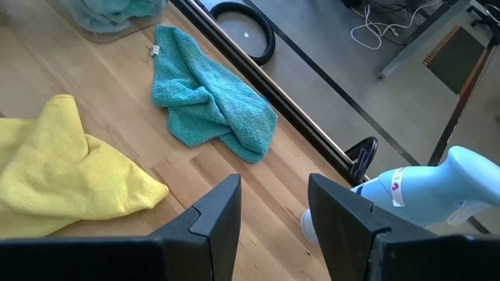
How far would I have to move to get from the spray bottle at (426, 187) to the teal towel at (211, 98) in a straight line? Reply in plain English. Straight-line distance, the spray bottle at (426, 187) to the teal towel at (211, 98): 0.277 m.
how long the teal towel at (211, 98) in real life
Answer in a sentence. The longest visible dimension of the teal towel at (211, 98) is 0.235 m.
closer to camera: the spray bottle at (426, 187) or the teal towel at (211, 98)? Answer in a sentence. Of the two, the spray bottle at (426, 187) and the teal towel at (211, 98), the one nearest the camera is the spray bottle.
